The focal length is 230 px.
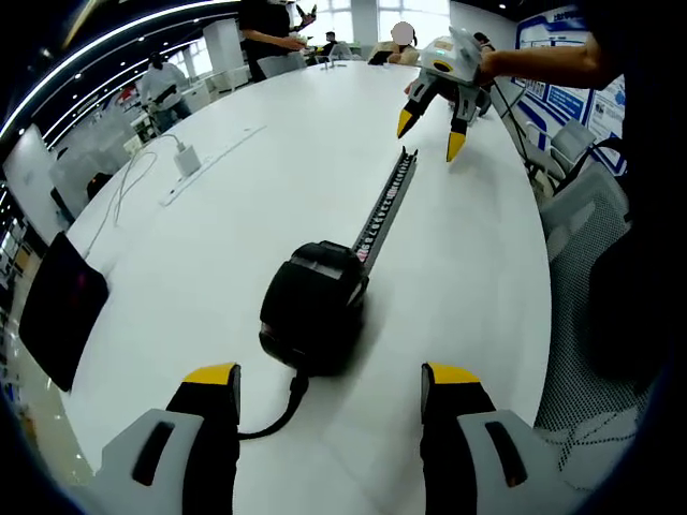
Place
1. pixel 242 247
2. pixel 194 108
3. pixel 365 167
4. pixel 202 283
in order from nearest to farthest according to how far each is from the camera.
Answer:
pixel 202 283 → pixel 242 247 → pixel 365 167 → pixel 194 108

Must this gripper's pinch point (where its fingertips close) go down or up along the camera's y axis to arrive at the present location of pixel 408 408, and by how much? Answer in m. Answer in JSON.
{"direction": "down", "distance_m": 0.062}

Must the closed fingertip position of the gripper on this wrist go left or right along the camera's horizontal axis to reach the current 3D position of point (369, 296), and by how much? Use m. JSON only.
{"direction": "right", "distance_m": 0.026}

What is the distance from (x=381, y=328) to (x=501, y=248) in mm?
187

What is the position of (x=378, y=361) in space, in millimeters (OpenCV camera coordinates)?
(34, 84, 176)

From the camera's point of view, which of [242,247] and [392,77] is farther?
[392,77]

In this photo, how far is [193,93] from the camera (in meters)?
2.073

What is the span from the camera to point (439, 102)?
0.556 m

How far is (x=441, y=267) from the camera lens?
0.221m

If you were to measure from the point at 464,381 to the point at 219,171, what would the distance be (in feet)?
1.457

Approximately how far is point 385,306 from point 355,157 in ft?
0.822

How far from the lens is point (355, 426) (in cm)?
14.7

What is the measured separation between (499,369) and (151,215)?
1.809 ft

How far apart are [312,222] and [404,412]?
21.9 centimetres

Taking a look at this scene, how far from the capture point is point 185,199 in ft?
1.035

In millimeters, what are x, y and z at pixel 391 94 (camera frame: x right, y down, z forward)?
(175, -548, 584)

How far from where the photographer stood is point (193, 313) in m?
0.202

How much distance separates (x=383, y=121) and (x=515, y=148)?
351mm

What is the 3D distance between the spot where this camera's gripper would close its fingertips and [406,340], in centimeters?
8.9

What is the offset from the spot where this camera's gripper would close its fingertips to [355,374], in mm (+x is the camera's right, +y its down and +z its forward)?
(11, 35, 55)

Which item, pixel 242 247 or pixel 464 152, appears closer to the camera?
pixel 242 247

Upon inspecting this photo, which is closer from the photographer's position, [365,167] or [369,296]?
[369,296]

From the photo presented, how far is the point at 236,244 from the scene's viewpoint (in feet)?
0.822

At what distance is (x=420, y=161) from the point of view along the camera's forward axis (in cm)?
33.0

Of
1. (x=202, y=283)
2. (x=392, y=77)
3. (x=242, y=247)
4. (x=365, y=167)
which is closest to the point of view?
(x=202, y=283)

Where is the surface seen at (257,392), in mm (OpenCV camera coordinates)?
(-68, 110, 159)

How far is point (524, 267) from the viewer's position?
0.698 ft
